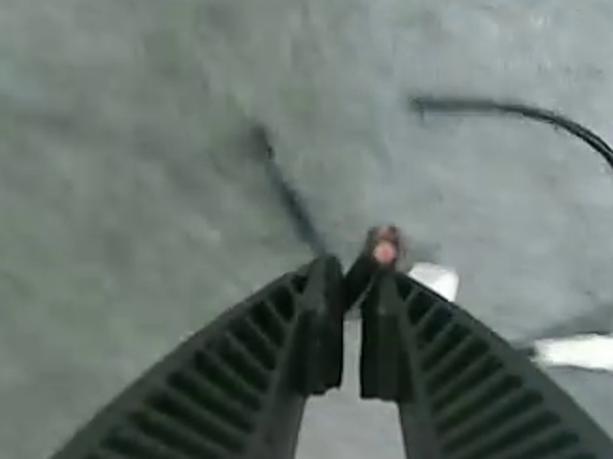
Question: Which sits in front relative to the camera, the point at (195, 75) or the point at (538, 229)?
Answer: point at (195, 75)

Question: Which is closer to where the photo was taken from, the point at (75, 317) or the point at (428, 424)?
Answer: point at (428, 424)

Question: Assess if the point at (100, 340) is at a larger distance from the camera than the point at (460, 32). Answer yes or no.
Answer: no

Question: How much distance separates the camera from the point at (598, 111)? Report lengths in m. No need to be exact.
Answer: 0.31

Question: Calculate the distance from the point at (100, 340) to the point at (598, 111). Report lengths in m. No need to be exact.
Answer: 0.20

